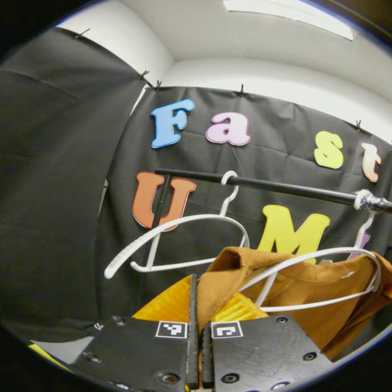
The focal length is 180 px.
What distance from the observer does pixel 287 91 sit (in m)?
1.059

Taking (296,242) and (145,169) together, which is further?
(145,169)

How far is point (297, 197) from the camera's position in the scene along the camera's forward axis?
660 mm

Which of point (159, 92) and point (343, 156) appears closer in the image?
point (343, 156)

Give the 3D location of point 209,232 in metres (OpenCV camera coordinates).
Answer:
(0.055, 0.172, 0.714)

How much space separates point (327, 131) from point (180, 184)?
0.853 m

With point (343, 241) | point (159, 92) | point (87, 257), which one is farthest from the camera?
point (159, 92)

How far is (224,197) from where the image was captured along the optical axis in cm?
74.0

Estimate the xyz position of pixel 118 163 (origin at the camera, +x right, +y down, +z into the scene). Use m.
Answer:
(-0.418, -0.199, 0.858)

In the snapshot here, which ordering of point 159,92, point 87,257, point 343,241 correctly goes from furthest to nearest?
point 159,92 > point 87,257 > point 343,241

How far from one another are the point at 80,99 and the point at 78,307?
130.6 centimetres

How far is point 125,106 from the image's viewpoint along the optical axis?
0.826 m

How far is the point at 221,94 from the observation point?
0.866m

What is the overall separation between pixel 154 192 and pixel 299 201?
26.00 inches

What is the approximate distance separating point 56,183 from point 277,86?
5.660 ft

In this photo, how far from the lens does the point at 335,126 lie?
66.4 centimetres

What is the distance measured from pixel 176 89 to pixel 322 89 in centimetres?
133.3

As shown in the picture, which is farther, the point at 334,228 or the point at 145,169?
the point at 145,169

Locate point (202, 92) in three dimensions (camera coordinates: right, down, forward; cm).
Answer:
(3.5, -71.2, 88.7)

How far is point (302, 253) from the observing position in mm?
602

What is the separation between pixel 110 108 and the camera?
0.751 metres

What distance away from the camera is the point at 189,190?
0.777m

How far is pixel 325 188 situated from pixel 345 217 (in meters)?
0.194
